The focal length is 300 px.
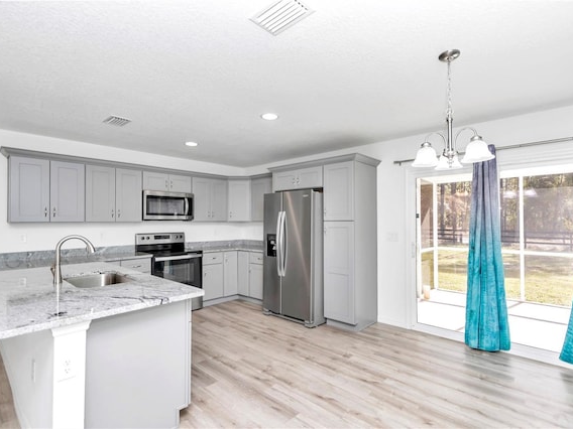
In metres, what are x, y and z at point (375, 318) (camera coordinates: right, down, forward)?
(1.26, 1.47, 4.27)

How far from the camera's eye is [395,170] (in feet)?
13.6

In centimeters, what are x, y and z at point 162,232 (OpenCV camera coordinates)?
(-204, 29, 510)

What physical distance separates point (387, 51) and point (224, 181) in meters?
4.19

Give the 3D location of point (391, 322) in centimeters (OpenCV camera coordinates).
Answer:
(144, 148, 413)

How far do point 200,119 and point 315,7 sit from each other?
2.06 m

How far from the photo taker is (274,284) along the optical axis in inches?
180

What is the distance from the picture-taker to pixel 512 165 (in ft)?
10.7

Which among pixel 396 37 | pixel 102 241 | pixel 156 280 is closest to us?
pixel 396 37

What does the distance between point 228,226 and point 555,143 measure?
5010 mm

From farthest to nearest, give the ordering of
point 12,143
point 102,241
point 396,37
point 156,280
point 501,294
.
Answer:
point 102,241 > point 12,143 > point 501,294 > point 156,280 > point 396,37

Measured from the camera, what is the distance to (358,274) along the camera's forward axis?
393 centimetres

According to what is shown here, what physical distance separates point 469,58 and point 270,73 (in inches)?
55.2

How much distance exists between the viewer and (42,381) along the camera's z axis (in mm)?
1714

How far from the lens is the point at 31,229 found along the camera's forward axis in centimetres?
393

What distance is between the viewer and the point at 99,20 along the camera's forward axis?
1.72 metres

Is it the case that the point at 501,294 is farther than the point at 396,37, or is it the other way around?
the point at 501,294

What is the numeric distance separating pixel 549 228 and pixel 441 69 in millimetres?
2190

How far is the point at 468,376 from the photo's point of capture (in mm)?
2744

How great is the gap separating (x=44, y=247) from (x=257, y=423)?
362cm

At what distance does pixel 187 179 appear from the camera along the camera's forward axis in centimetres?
518

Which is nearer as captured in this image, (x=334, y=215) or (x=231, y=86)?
(x=231, y=86)

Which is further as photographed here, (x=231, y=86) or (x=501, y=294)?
(x=501, y=294)
